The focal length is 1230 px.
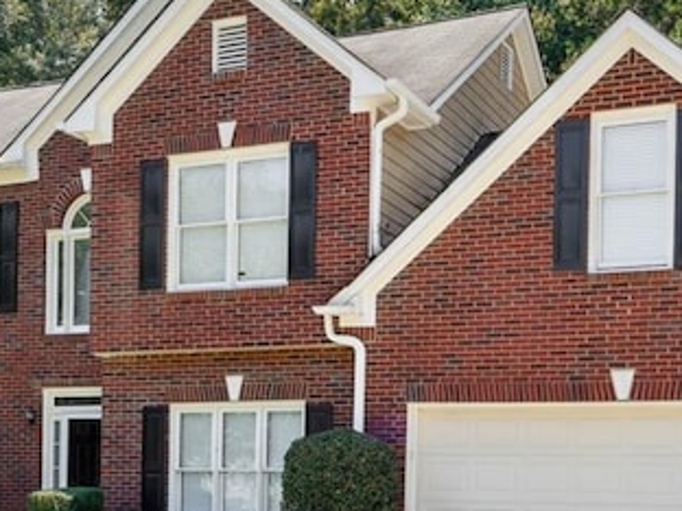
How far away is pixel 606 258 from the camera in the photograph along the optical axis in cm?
1258

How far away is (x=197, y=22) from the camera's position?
15491 mm

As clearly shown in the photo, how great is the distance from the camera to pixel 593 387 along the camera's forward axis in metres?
12.5

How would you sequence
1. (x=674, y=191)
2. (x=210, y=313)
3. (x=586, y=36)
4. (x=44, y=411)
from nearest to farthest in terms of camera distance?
(x=674, y=191)
(x=210, y=313)
(x=44, y=411)
(x=586, y=36)

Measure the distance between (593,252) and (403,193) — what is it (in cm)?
307

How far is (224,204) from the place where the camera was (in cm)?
1528

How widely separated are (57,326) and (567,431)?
834 cm

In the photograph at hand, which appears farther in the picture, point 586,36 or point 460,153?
point 586,36

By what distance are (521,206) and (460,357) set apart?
176 cm

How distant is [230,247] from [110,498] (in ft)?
12.1

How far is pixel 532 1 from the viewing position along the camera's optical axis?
33637mm

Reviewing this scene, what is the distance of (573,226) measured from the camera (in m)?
12.7

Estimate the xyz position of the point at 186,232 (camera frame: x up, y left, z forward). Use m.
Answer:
(0.29, 1.93, 15.50)

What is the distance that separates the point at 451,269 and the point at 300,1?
30228mm

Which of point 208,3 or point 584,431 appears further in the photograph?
point 208,3

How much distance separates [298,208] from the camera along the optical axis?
14.6 meters

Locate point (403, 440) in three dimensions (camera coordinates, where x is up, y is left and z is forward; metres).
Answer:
(-2.04, -0.69, 13.52)

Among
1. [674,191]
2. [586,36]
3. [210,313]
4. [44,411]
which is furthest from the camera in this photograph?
[586,36]

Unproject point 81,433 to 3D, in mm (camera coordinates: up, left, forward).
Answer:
(-2588, 3757, 17978)

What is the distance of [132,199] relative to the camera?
1574 centimetres

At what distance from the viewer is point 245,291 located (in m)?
14.8

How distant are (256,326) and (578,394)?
4.11 m

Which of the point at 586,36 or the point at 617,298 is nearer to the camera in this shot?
the point at 617,298
